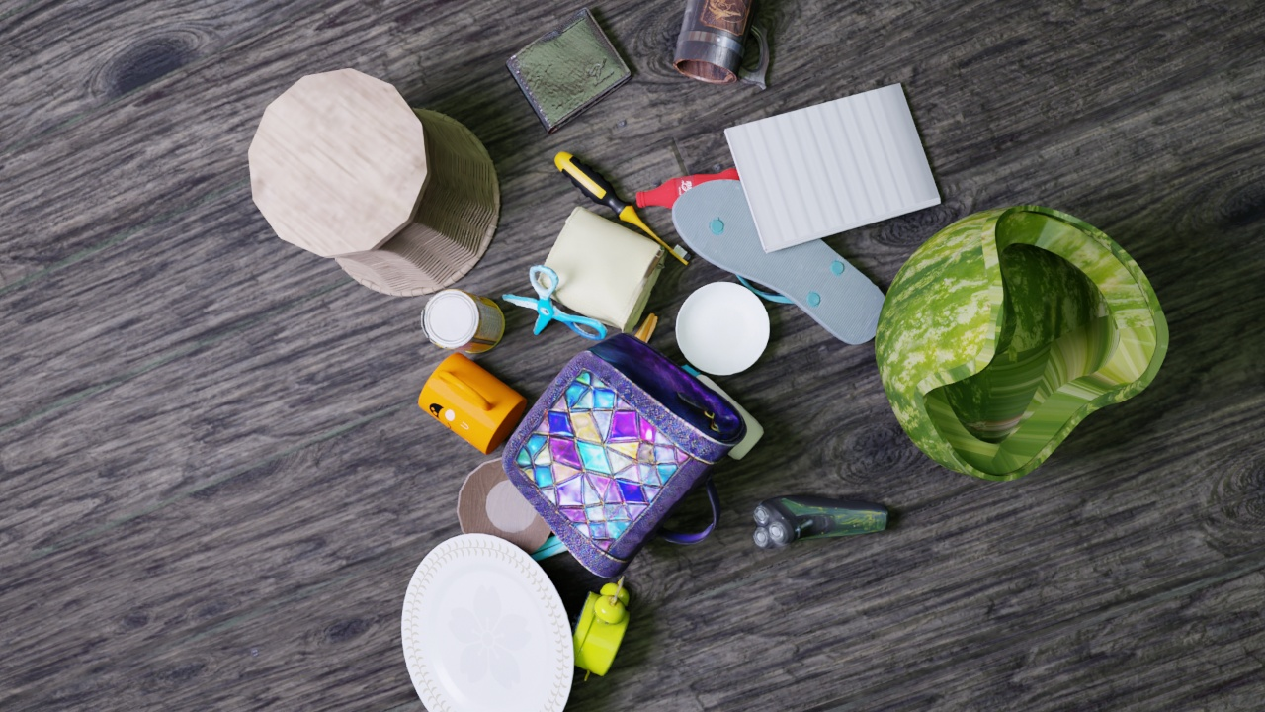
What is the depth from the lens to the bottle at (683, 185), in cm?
102.9
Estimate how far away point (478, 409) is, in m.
0.978
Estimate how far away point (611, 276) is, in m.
0.980
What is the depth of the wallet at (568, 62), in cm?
105.7
